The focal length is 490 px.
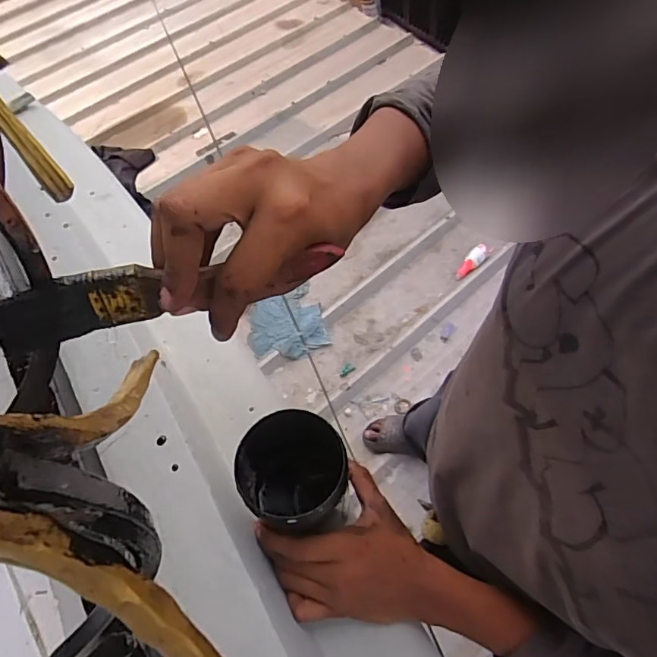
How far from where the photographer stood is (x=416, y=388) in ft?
5.23

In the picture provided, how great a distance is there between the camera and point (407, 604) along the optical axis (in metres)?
0.41

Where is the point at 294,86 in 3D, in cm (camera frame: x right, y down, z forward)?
(-17.2, -122.8, 248.3)

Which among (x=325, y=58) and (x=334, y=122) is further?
(x=325, y=58)

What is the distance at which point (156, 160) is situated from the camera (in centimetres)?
222.2

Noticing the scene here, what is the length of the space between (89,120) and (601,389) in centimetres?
268.2

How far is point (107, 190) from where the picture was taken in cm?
74.5

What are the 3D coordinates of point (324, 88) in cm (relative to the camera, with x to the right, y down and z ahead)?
(-2.1, -118.4, 240.8)

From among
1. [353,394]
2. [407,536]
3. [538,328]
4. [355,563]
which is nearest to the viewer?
[538,328]

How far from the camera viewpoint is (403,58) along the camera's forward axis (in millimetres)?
2544

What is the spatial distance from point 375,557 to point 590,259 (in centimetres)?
28.3

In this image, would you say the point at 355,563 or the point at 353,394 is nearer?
the point at 355,563

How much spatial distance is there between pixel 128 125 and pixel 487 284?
1.90 metres

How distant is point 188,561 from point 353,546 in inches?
5.09

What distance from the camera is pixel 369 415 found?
1.55 m

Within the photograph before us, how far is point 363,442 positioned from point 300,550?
1.13 m

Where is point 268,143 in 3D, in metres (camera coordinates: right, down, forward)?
(-0.266, -0.818, 2.153)

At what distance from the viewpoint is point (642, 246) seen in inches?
9.72

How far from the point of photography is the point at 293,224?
225 millimetres

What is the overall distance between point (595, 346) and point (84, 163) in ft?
2.57

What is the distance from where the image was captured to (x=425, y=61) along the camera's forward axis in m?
2.56

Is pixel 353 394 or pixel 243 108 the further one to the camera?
pixel 243 108

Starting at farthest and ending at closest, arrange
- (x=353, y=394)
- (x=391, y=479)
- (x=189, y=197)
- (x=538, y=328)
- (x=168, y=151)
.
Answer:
1. (x=168, y=151)
2. (x=353, y=394)
3. (x=391, y=479)
4. (x=538, y=328)
5. (x=189, y=197)
